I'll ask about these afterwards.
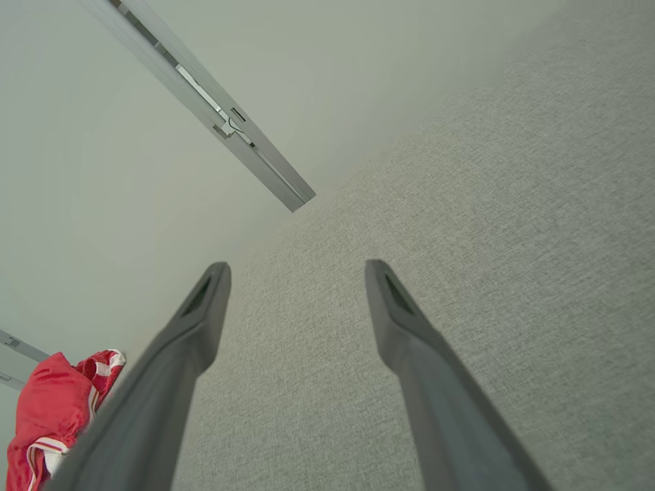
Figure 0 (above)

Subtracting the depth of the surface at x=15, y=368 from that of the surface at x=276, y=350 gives -26.2 inches.
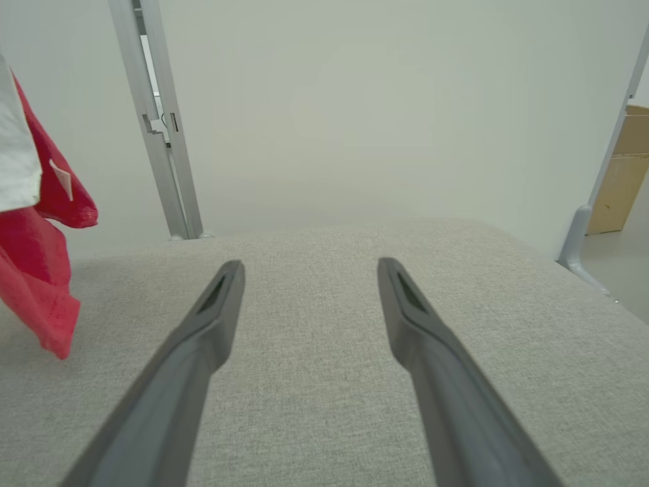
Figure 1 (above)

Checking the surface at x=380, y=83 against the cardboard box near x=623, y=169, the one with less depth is the surface at x=380, y=83.
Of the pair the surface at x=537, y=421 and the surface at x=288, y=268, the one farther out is the surface at x=288, y=268.
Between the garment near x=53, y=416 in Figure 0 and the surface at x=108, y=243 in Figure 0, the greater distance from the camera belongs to the surface at x=108, y=243 in Figure 0.
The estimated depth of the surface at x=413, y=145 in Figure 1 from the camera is 29.0 inches.
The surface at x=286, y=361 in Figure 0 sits 10.6 inches from the camera.
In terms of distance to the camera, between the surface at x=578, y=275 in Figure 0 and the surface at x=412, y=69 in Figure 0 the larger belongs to the surface at x=412, y=69 in Figure 0.
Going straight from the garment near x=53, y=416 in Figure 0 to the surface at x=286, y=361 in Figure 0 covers 16.0 inches.
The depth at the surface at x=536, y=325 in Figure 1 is 11.8 inches.
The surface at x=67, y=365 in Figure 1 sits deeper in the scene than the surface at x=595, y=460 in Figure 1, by 1.6 inches.
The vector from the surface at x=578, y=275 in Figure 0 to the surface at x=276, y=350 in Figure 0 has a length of 8.3 inches.
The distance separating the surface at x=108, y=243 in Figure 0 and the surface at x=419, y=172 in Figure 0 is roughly 31.4 inches.
